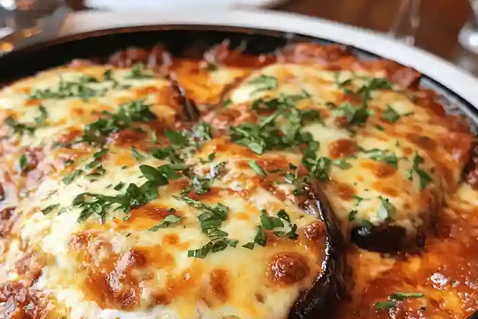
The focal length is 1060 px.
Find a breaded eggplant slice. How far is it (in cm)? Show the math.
Pixel: (356, 142)
Endpoints: (242, 80), (450, 191)
Apparent span = sqrt((450 - 242)**2 + (191 - 80)**2) = 236 px
True span ~ 9.9 cm
Depth = focal length * true span / apparent span = 1060 * 9.9 / 236 = 44.5 cm
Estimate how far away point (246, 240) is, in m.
0.37
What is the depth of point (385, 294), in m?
0.39
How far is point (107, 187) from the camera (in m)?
0.40
